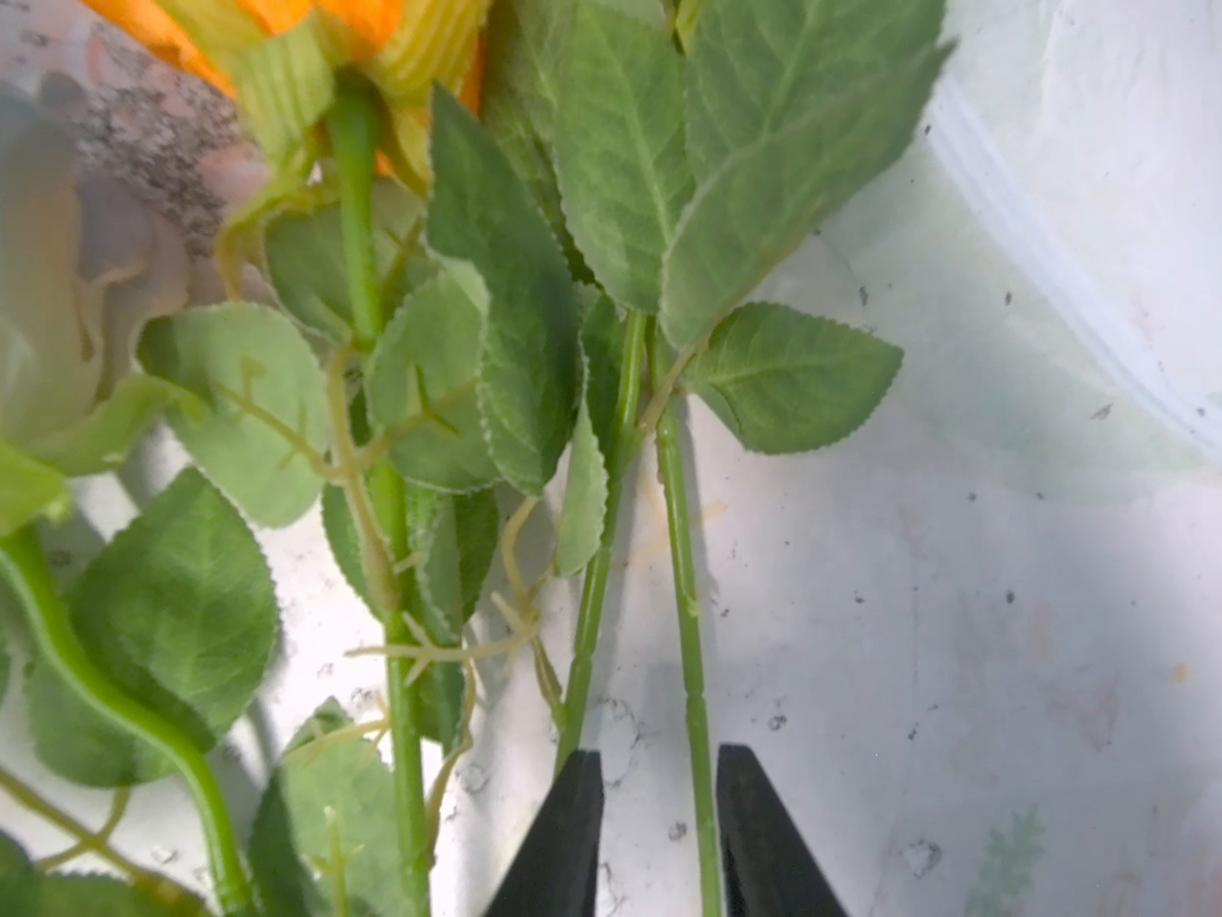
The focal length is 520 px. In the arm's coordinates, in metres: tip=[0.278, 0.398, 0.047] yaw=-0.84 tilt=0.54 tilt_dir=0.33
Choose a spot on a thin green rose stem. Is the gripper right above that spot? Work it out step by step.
Thin green rose stem: at (46, 613)
Where the gripper would land: (619, 702)
Offset right in the image ≈ -0.100 m
Offset up in the image ≈ 0.028 m
Image right, in the arm's axes = (cos(yaw), sin(yaw)) = (cos(-0.84), sin(-0.84)) = (0.667, -0.745)
Image up, in the arm's axes = (-sin(yaw), cos(yaw)) = (0.745, 0.667)
Move = offset right × image right + offset up × image up = -0.100 × (0.667, -0.745) + 0.028 × (0.745, 0.667) = (-0.046, 0.093) m
Target = tip + move = (0.278, 0.398) + (-0.046, 0.093) = (0.232, 0.491) m
Length of the move = √((-0.046)² + 0.093²) = 0.104 m
Lined up (within 0.02 m)? 0.104 ≥ 0.02, so no
